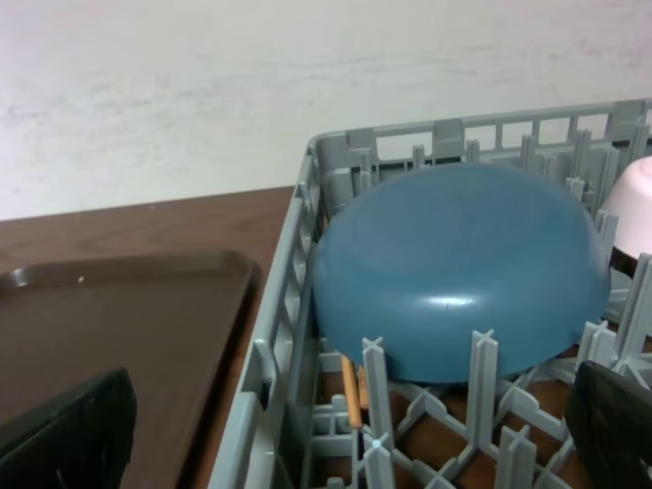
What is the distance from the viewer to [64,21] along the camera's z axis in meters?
0.529

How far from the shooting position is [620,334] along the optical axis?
269 mm

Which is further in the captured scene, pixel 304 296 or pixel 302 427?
pixel 304 296

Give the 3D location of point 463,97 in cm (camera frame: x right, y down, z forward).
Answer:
(17.9, -19.0, 56.0)

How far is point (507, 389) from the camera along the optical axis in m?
0.262

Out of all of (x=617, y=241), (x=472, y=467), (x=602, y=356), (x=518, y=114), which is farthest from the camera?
(x=518, y=114)

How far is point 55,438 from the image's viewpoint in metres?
0.072

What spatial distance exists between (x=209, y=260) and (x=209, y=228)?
85mm

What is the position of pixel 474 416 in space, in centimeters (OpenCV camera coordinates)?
(8.0, 9.3, 23.4)

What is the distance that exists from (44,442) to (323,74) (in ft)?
1.777

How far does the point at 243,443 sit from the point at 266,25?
1.611 feet

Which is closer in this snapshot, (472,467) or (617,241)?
(472,467)

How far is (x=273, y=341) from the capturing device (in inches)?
8.84

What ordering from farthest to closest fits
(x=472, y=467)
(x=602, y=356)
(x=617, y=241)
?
(x=617, y=241), (x=472, y=467), (x=602, y=356)

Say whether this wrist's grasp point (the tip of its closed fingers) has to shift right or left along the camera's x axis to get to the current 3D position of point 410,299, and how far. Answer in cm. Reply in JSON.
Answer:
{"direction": "right", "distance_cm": 4.2}

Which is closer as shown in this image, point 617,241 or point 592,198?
point 617,241

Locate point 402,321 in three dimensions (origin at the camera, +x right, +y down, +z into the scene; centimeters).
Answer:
(4.1, 4.1, 23.5)

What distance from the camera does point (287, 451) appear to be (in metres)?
0.224

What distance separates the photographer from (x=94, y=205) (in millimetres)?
652

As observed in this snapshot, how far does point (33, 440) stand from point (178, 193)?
1.979 feet

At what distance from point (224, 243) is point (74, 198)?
291 millimetres

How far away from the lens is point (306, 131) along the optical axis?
588mm

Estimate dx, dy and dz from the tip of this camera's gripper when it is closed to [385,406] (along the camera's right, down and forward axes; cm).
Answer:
(2.7, 5.0, 13.4)

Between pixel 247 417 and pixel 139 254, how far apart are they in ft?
1.268

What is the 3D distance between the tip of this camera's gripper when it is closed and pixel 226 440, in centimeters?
9.4

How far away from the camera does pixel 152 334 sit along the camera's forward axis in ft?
1.264

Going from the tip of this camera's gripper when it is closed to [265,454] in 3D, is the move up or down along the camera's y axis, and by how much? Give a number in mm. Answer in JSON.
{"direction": "down", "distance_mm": 58}
